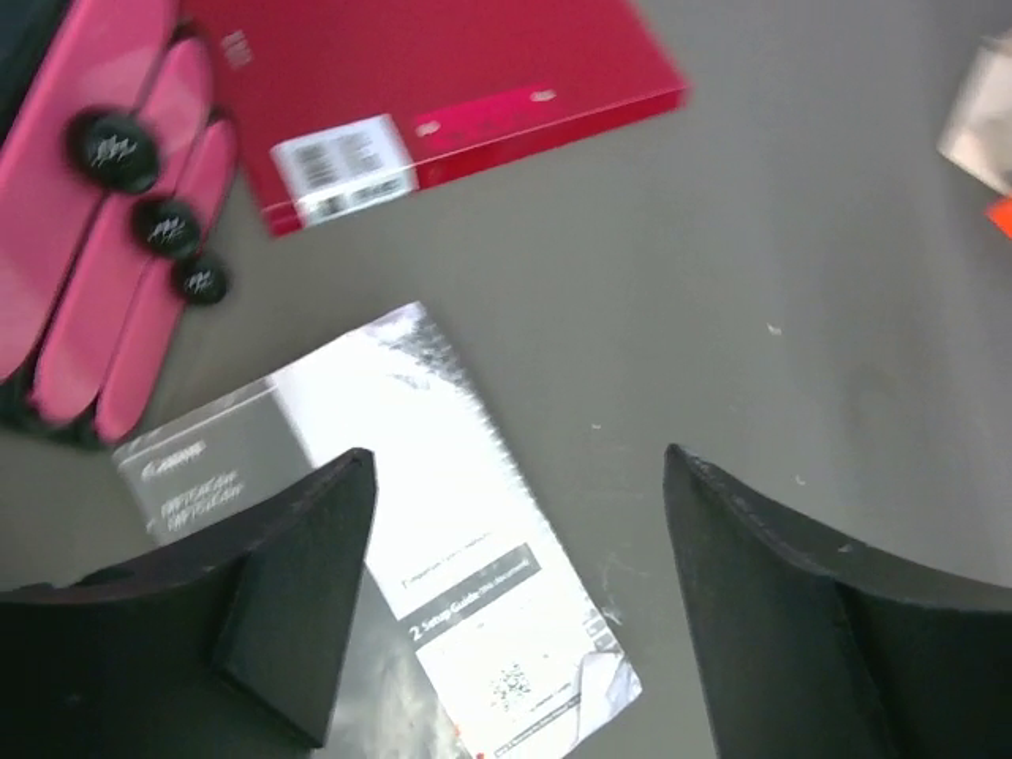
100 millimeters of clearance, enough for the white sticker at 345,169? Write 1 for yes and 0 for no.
1

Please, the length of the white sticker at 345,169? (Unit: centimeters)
~7.6 centimeters

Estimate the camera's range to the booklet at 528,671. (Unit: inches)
~13.2 inches

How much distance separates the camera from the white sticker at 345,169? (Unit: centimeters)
~38.1 centimeters

